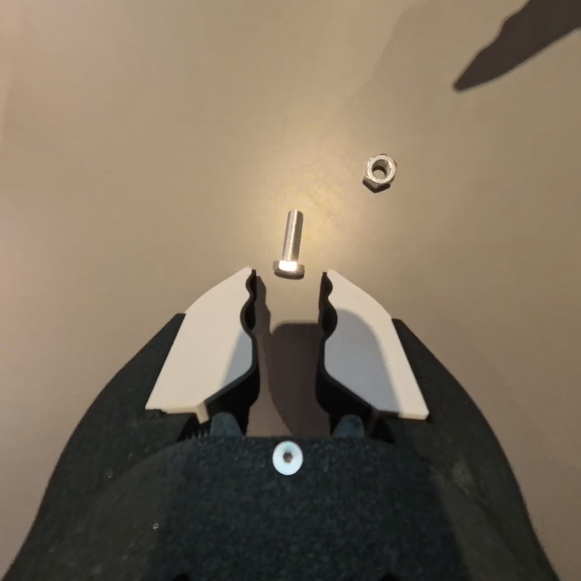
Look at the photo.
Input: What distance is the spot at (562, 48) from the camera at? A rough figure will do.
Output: 14 centimetres.
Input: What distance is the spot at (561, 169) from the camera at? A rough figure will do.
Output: 14 centimetres.
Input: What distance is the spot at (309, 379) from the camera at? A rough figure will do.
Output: 16 centimetres.
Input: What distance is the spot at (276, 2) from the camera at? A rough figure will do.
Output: 15 centimetres.
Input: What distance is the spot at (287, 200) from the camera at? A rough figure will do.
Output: 15 centimetres.
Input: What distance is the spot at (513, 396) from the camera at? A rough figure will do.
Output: 15 centimetres.
